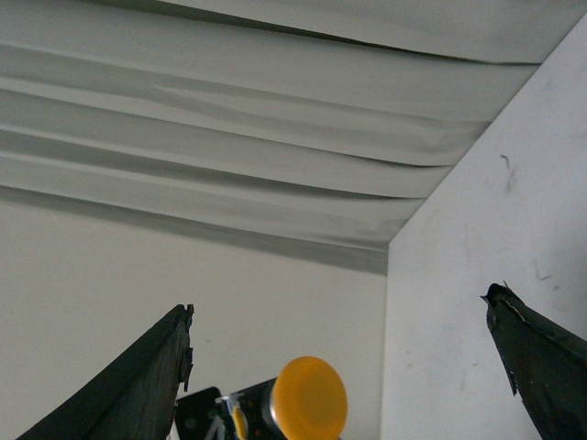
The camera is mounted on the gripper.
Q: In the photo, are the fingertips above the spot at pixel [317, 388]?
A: yes
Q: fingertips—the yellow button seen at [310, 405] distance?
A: 9.3 cm
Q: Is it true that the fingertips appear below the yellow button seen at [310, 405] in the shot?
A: no
